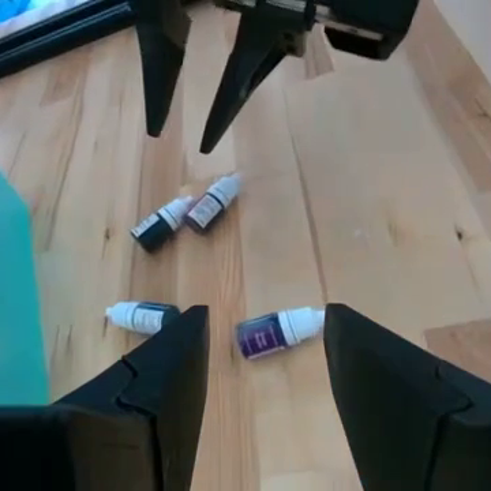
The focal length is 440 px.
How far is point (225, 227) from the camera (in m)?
0.295
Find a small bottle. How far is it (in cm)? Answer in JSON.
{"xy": [276, 332], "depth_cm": 22.3}
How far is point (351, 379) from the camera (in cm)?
8.8
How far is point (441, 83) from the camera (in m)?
0.304
